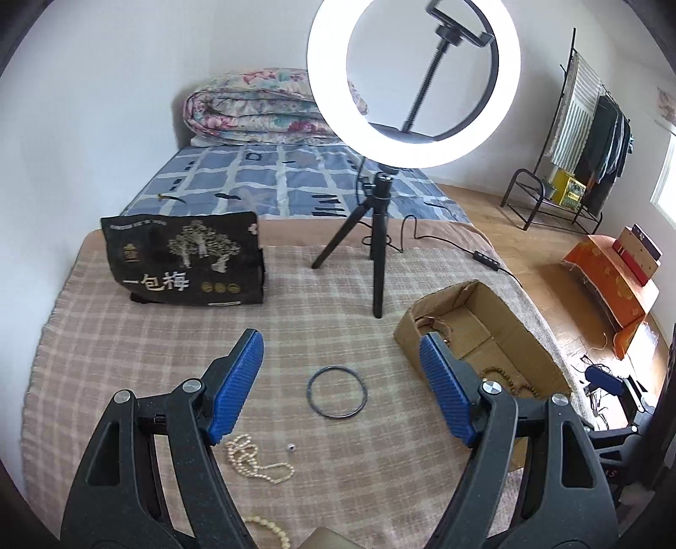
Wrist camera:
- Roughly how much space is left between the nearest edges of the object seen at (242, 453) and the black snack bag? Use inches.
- 7.0 inches
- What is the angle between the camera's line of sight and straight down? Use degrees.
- 48 degrees
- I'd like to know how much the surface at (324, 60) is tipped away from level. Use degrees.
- 80 degrees
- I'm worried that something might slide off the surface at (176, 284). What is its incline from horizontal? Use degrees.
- 77 degrees
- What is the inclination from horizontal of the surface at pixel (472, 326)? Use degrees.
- 3 degrees
